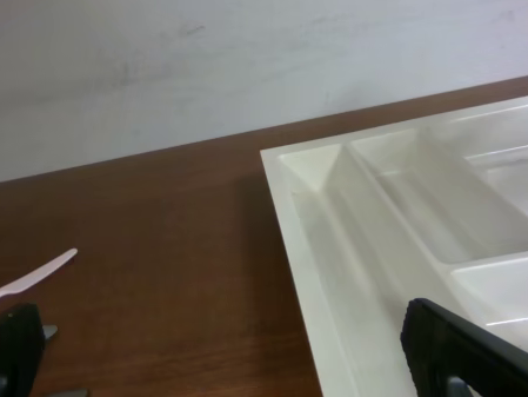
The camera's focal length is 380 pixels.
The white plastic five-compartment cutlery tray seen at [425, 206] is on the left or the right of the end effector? The answer is right.
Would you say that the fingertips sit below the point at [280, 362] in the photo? No.
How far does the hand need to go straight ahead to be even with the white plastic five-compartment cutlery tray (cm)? Around 25.5 centimetres forward.
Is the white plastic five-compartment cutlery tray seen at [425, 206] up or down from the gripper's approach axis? Move the gripper down.
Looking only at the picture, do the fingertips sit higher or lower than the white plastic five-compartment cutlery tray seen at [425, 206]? In the picture, the fingertips appear lower than the white plastic five-compartment cutlery tray seen at [425, 206].
